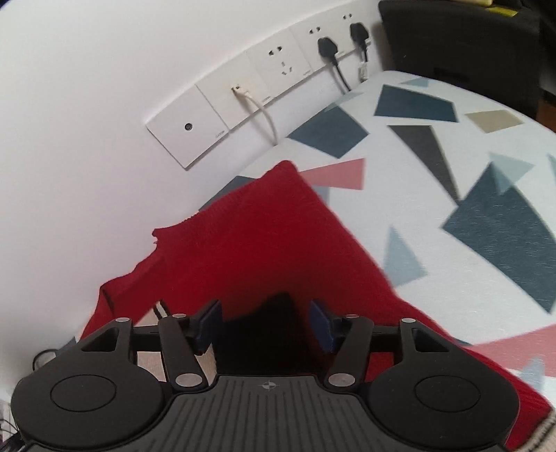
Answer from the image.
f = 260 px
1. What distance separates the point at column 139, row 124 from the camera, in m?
0.288 meters
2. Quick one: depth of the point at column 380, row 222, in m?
0.213 meters
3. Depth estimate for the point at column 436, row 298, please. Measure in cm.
16.1 centimeters
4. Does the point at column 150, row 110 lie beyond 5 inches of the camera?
yes
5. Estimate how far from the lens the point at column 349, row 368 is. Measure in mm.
62 millimeters
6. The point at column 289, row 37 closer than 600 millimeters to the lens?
yes
